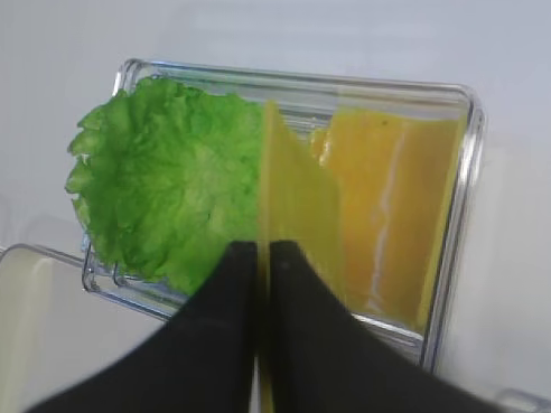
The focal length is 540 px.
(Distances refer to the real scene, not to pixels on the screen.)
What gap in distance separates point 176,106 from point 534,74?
194mm

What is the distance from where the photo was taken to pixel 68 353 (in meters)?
0.405

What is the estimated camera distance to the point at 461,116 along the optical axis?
22.5 centimetres

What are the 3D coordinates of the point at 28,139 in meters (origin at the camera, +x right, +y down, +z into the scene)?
(-0.205, -0.056, 0.448)

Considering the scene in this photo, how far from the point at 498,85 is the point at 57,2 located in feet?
1.160

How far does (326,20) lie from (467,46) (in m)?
0.086

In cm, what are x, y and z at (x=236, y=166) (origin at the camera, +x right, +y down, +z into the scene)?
(-2.2, -2.3, 31.3)

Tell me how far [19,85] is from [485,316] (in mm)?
400

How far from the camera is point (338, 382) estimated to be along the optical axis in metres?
0.065

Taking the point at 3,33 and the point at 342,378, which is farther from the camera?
the point at 3,33

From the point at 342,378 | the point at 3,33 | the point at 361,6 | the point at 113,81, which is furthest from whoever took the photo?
the point at 3,33

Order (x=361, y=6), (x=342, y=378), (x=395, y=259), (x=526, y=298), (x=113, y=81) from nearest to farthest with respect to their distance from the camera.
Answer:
(x=342, y=378) < (x=395, y=259) < (x=526, y=298) < (x=361, y=6) < (x=113, y=81)

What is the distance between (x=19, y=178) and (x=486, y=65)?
36.6cm

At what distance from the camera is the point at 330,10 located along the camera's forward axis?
0.327 meters

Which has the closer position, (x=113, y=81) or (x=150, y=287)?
(x=150, y=287)

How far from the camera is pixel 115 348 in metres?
0.386

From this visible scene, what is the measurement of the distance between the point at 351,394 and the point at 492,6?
0.910 feet

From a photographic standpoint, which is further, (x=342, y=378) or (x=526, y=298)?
(x=526, y=298)

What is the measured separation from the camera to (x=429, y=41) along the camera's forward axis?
29.9 centimetres

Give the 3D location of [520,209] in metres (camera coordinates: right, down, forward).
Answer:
(0.120, 0.001, 0.274)

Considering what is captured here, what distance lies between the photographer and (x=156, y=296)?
0.319m

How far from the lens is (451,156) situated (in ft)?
0.745

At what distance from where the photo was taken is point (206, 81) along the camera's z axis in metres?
0.318
